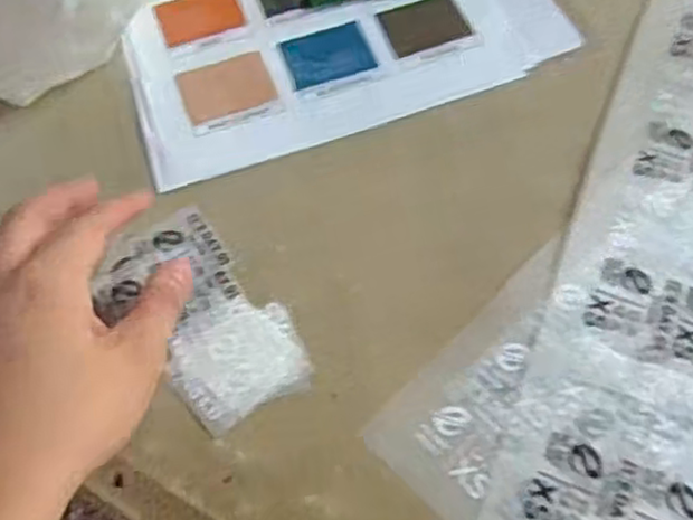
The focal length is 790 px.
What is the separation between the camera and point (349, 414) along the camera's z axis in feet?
1.169

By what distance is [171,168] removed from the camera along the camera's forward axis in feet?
1.425

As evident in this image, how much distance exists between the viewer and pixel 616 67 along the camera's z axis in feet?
1.435

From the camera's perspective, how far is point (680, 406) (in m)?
0.341

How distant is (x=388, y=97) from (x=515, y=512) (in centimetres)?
23.2

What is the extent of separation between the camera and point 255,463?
13.83 inches

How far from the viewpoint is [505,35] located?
0.459 meters

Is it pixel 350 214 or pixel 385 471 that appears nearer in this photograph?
pixel 385 471

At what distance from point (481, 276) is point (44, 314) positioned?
19.2 cm

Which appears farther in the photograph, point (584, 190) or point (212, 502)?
point (584, 190)

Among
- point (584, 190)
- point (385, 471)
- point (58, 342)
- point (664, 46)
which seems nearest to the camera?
point (58, 342)

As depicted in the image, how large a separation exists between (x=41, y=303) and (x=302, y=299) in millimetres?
119

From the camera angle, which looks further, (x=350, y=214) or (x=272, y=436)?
(x=350, y=214)

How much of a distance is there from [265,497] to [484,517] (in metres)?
0.090

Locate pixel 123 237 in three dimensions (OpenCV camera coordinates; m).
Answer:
(-0.112, -0.013, 0.412)

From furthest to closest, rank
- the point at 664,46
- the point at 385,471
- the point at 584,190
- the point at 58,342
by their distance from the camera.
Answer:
the point at 664,46 > the point at 584,190 > the point at 385,471 > the point at 58,342

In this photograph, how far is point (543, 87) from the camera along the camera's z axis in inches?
17.18

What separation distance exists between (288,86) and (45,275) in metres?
0.189

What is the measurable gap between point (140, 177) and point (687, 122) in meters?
0.296

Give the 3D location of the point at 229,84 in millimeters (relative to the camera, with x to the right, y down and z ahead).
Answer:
(-68, -103, 461)

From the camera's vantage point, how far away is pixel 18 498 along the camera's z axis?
0.957 ft

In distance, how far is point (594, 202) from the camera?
0.394 meters

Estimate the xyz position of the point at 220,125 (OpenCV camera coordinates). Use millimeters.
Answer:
(-71, -77, 449)
